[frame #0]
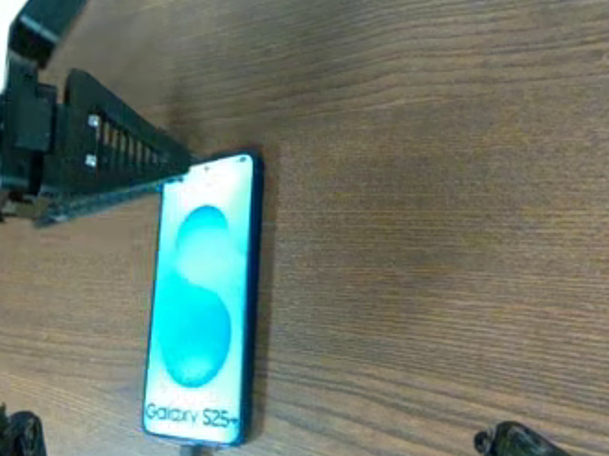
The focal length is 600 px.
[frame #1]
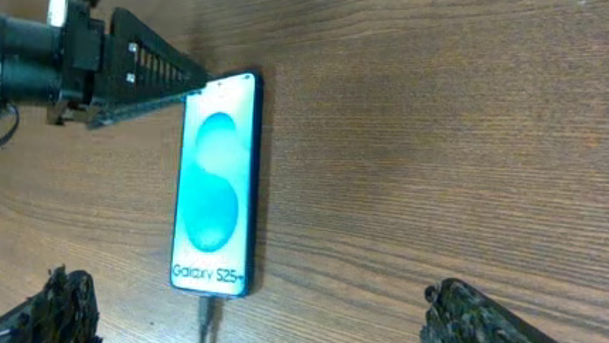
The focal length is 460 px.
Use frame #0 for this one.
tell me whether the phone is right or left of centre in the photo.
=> left
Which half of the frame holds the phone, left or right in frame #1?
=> left
